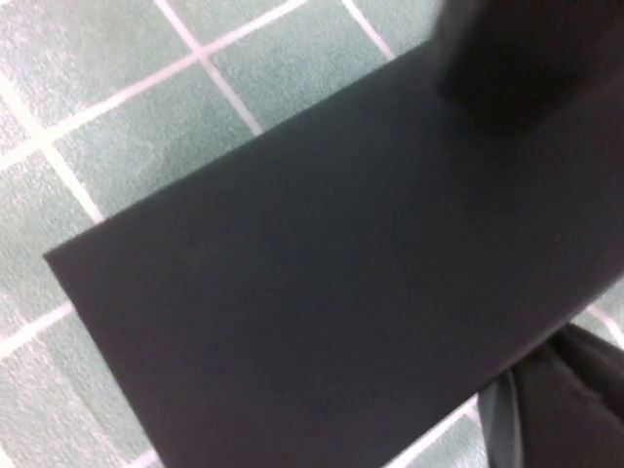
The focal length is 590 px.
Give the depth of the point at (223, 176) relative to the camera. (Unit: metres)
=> 0.115
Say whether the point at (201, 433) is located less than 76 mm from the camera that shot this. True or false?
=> False
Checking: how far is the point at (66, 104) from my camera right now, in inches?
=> 6.3
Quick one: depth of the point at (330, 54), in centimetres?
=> 17.7
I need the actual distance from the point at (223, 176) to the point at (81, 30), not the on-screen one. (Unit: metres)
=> 0.083
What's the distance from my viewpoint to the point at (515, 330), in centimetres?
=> 10.3
